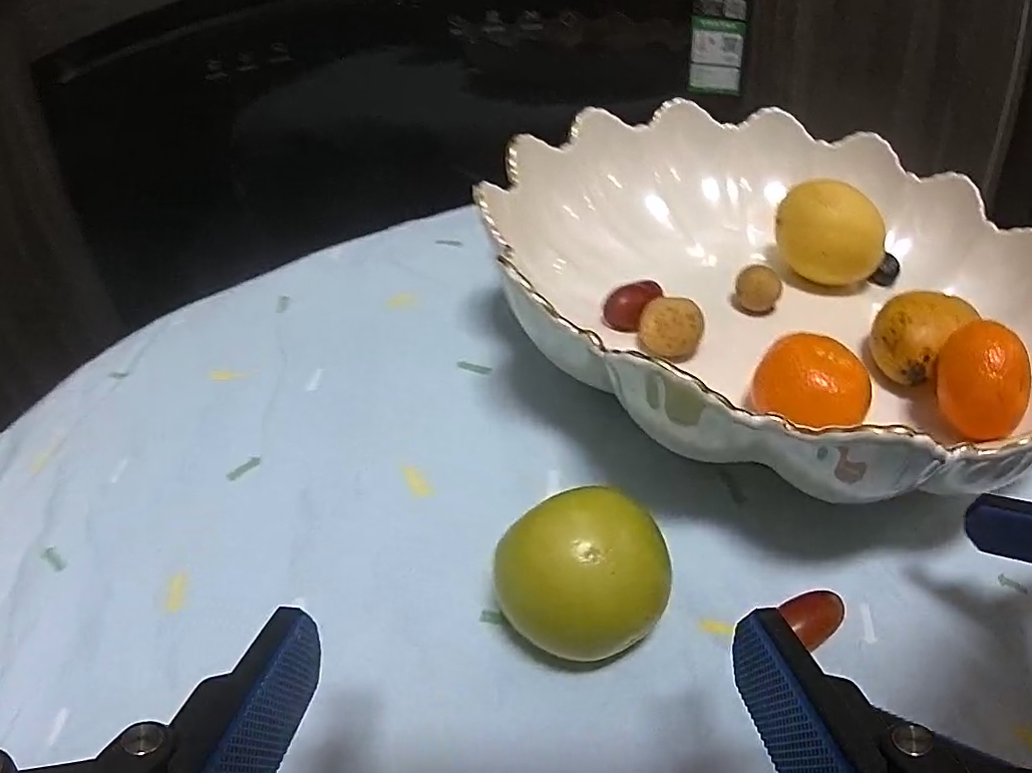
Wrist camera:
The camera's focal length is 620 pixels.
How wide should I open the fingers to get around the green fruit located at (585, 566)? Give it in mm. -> About 47 millimetres, judging by the image.
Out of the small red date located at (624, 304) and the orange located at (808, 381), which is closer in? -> The orange, by the look of it.
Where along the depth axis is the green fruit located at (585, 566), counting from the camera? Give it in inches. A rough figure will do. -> Approximately 6 inches.
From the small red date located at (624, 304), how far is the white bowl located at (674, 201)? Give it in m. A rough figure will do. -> The distance is about 0.11 metres.
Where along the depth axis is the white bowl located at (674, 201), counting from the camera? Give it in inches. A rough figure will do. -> It's about 13 inches away.
